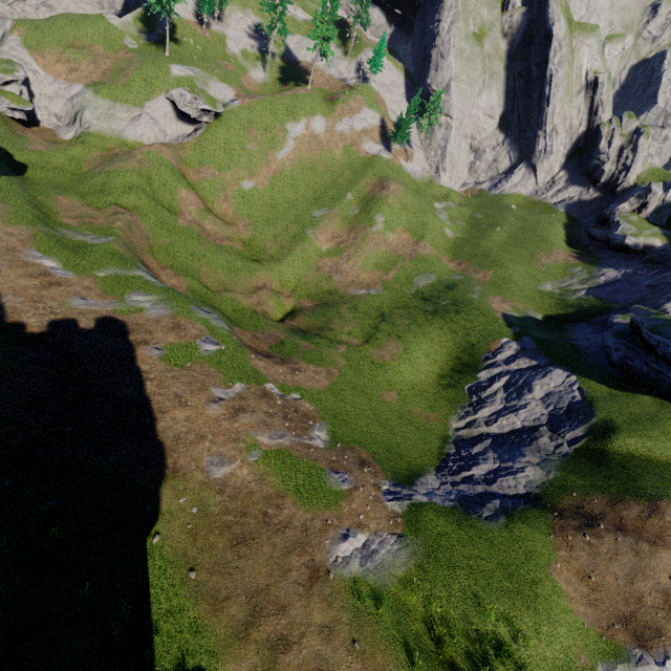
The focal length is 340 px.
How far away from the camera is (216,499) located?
16656mm

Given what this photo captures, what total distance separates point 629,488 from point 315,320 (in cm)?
3030

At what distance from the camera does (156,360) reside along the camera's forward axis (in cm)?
2205

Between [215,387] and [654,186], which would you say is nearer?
[215,387]

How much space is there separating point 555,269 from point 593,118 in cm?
3334

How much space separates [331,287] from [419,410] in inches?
819

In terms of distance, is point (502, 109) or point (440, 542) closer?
point (440, 542)

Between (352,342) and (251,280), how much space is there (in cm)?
1534

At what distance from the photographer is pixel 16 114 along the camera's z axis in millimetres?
40156

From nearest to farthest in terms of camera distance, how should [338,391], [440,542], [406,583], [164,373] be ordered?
[406,583] < [440,542] < [164,373] < [338,391]

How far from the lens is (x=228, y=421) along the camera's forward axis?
20.3 metres

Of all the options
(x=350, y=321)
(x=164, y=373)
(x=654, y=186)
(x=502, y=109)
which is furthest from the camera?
(x=502, y=109)

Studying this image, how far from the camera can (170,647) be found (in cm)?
1201

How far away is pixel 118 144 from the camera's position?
44344mm

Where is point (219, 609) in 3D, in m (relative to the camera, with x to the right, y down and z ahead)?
(-4.53, 10.72, 13.12)

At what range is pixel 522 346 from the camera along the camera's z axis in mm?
35688

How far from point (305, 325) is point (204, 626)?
94.8 ft

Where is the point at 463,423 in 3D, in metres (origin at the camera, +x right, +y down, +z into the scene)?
(11.92, 8.12, 31.12)

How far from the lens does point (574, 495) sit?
22.5 metres

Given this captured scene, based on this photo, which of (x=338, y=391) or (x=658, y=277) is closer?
(x=338, y=391)

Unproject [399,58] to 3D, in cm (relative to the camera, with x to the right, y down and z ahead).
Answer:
(1486, -6390, 7731)

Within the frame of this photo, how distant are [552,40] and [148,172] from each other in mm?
70688

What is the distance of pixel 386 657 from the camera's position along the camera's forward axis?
13352mm
